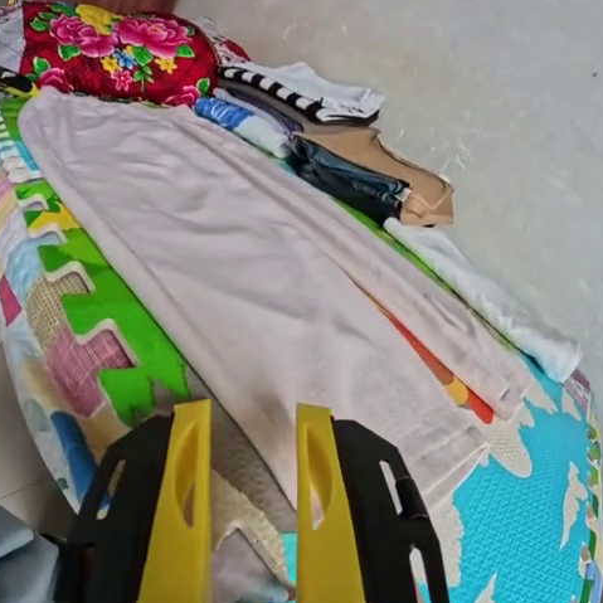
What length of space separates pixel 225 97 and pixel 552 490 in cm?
137.3

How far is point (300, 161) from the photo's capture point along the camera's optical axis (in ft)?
3.43

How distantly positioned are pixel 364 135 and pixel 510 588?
4.073 ft

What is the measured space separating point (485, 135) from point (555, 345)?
74.6 centimetres

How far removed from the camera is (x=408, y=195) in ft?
2.99

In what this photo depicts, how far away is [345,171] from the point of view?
0.95 m

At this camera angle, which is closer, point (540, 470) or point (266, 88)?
point (540, 470)

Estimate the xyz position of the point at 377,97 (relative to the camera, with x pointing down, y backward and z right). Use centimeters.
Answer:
(-73.9, -120.4, 27.7)

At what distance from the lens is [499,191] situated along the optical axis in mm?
1113

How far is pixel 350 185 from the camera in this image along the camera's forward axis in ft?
3.16

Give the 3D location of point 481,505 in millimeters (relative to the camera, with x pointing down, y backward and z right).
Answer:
(197, -307, 198)

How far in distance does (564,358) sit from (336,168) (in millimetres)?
723

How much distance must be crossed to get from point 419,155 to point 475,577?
4.190ft

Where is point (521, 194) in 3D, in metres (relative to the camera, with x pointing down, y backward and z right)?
(-0.392, -1.074, 0.720)

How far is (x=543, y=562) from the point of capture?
11.03 inches

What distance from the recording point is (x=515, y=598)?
228 mm

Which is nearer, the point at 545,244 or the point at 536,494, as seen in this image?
the point at 536,494

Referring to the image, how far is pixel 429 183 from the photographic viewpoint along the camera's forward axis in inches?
41.64

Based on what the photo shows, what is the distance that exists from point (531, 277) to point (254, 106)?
41.56 inches

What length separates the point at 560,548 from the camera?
0.31m
